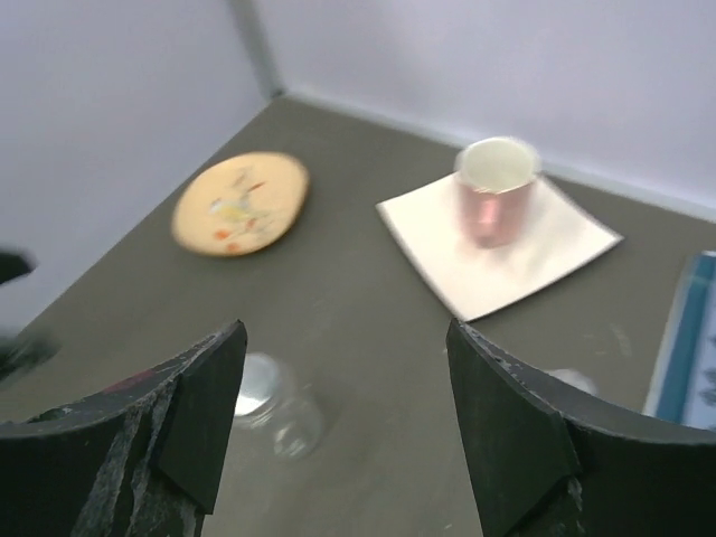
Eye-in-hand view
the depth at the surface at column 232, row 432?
Roughly 18.5 in.
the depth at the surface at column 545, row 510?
Roughly 3.0 in.
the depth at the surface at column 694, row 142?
Roughly 19.7 in.
